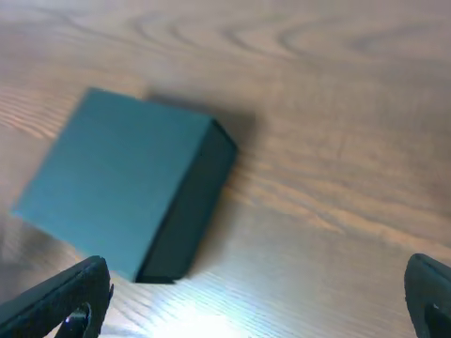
Forward distance along the gripper's pointing direction, fingertips to the teal box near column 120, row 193?
a. 21 centimeters
b. 10 centimeters
a
Where does the teal box sit, left or right, with respect to the gripper?
a. right
b. left
b
